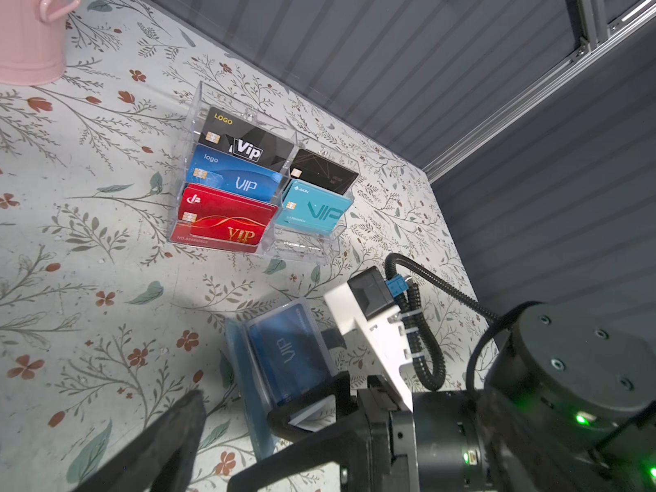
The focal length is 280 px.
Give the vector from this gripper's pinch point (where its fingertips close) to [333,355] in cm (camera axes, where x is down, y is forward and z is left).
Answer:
(7.2, 23.8, -0.5)

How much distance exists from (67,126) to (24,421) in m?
0.223

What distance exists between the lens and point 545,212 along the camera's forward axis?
24.93 inches

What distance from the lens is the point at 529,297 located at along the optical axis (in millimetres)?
634

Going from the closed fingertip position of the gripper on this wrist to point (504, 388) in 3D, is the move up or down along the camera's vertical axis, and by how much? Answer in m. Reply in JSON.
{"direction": "down", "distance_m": 0.025}

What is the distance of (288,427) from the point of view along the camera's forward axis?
0.238 metres

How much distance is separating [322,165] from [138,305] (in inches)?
8.73

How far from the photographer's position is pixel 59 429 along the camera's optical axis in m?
0.179

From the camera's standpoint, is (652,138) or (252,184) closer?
(252,184)

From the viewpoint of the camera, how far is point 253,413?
8.65 inches

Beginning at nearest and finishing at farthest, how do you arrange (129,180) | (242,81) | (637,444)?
(637,444) → (129,180) → (242,81)

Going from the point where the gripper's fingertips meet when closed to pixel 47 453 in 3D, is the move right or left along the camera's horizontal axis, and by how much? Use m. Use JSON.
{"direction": "left", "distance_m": 0.171}

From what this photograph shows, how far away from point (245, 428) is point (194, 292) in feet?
0.398

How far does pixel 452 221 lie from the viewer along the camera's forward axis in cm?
81.0

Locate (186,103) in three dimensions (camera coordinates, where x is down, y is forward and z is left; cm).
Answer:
(-16.9, 36.0, 17.9)

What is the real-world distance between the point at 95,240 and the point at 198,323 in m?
0.103

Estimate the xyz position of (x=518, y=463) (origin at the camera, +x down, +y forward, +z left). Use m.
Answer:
(0.056, 0.073, -0.052)

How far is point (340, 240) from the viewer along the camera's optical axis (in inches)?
17.14

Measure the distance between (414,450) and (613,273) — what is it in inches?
25.74

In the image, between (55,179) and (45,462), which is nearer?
(45,462)

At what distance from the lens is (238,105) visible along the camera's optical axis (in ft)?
1.381

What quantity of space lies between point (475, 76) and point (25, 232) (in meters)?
0.790

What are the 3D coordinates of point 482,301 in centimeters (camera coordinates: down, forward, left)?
(13.8, 71.4, -41.1)

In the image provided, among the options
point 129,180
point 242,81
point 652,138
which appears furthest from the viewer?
point 652,138

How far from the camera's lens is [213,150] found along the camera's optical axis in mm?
255

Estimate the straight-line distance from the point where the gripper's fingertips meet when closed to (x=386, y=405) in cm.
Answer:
8.9

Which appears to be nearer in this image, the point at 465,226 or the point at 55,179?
the point at 55,179
